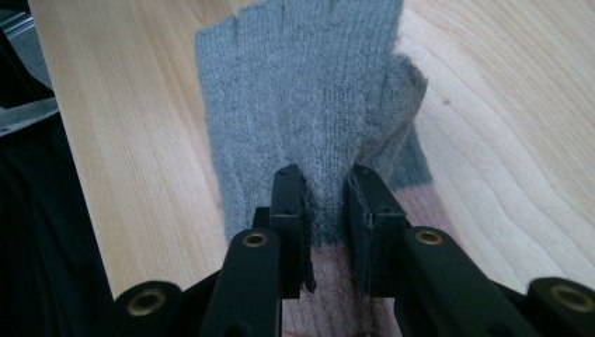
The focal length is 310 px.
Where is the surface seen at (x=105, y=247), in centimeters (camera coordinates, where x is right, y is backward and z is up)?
(-12.1, -19.2, -5.0)

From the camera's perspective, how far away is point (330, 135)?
0.324ft

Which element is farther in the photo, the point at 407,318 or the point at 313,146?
the point at 313,146

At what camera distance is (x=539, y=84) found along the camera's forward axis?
170 millimetres

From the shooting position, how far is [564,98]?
16.6cm

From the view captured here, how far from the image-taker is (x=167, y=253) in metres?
0.185

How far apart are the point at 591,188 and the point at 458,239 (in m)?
0.071

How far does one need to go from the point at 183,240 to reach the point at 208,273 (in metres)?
0.025

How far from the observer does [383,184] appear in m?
0.089

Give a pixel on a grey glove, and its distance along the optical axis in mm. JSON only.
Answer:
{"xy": [309, 90], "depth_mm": 103}

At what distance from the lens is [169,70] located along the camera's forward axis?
0.693ft

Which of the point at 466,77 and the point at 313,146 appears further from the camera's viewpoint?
the point at 466,77

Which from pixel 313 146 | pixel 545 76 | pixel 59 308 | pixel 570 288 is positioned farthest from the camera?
pixel 59 308

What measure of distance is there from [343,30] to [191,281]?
15.7 centimetres

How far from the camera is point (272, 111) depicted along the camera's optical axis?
12.6 centimetres

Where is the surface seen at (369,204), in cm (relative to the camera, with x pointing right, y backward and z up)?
(1.9, -7.9, -0.9)

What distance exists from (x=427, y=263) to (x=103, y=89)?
24.0 cm

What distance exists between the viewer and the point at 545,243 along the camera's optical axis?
154 mm
